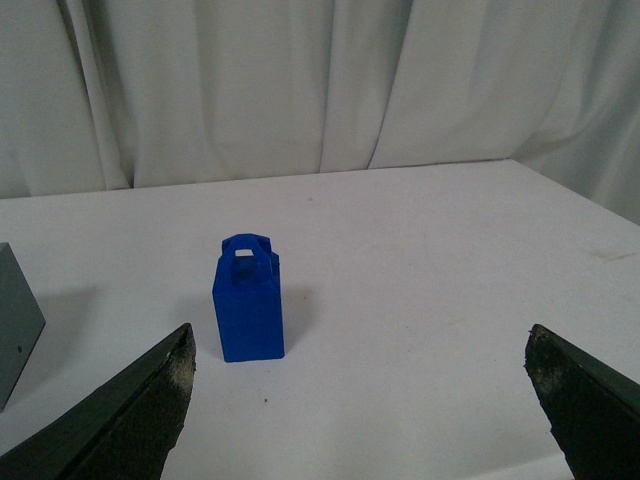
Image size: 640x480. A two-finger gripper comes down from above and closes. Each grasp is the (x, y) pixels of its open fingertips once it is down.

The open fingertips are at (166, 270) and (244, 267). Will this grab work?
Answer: No

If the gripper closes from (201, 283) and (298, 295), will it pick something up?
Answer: Yes

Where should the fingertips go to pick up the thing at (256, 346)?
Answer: [[203, 282], [294, 281]]

